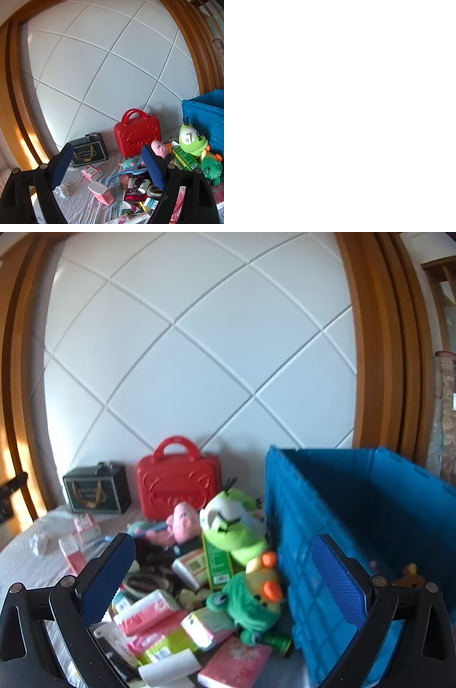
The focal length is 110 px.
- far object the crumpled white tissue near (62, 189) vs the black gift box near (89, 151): the black gift box
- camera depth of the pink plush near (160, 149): 45cm
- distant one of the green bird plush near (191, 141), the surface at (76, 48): the surface at (76, 48)
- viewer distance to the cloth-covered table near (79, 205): 35cm
